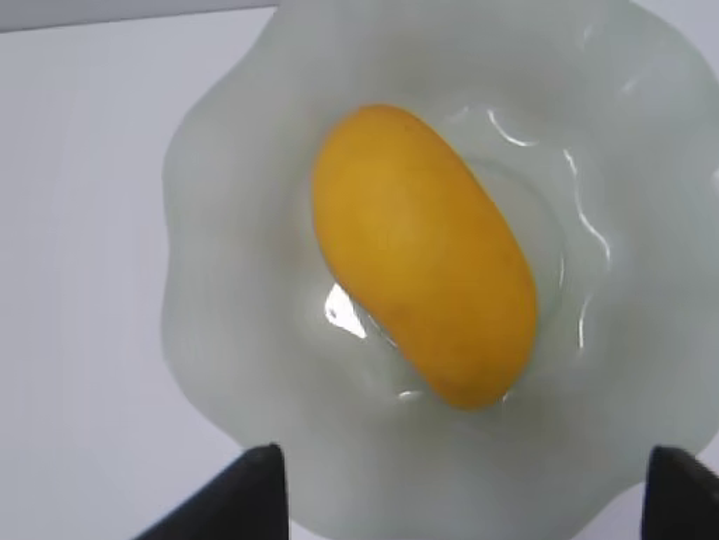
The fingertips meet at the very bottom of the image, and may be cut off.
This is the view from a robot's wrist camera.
fingertips to the mango @ (x=415, y=239) under 20 centimeters? True or false? True
